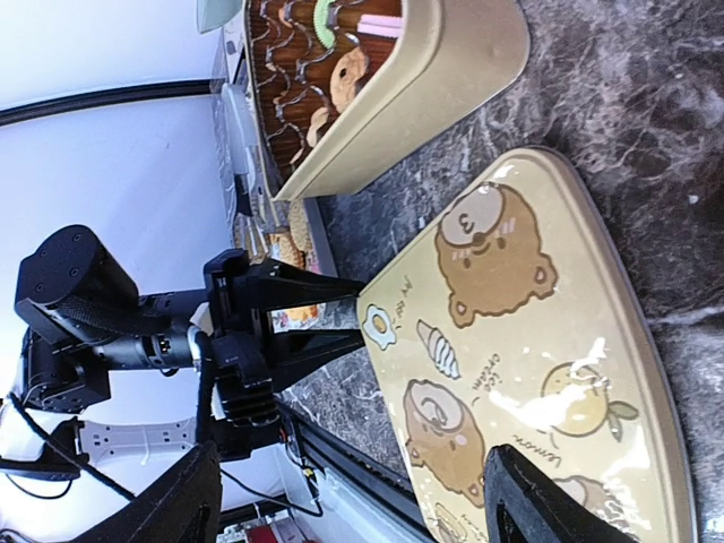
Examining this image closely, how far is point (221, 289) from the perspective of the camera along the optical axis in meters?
0.23

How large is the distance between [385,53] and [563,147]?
0.242 feet

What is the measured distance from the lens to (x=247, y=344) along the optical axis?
18.4cm

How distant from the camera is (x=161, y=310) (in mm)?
240

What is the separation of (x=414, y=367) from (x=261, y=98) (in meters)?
0.20

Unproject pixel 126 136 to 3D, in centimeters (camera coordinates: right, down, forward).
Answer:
(-53.1, -32.0, 76.9)

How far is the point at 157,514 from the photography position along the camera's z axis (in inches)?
2.41

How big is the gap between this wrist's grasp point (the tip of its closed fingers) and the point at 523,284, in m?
0.09

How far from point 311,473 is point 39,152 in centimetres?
90.1

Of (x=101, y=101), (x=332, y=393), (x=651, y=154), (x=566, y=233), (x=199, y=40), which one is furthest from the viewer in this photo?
(x=101, y=101)

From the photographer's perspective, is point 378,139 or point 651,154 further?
point 378,139

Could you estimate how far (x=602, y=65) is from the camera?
0.312 feet

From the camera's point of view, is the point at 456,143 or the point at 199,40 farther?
the point at 199,40

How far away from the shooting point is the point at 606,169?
4.12 inches

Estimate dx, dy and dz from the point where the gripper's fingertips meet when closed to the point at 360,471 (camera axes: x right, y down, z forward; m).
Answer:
(0.008, 0.144, 0.255)

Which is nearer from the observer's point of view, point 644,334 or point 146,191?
point 644,334

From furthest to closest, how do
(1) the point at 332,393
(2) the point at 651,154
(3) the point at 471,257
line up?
(1) the point at 332,393 → (3) the point at 471,257 → (2) the point at 651,154

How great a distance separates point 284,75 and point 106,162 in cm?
75.5

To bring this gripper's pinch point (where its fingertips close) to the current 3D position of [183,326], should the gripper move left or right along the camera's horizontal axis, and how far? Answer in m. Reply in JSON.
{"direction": "left", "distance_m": 0.109}

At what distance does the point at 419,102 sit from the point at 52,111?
0.97 metres

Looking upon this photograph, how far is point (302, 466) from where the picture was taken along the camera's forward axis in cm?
55.0

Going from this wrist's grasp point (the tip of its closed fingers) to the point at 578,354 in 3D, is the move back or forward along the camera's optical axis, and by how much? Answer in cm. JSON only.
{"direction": "forward", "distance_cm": 2.2}

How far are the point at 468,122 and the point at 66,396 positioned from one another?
0.31 meters

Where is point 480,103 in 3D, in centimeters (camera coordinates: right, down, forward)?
(5.3, -7.0, 14.4)

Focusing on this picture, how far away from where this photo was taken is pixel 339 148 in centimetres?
16.9

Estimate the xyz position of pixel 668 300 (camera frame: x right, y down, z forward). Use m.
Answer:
(0.098, 0.009, 0.092)

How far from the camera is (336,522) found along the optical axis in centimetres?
45.0
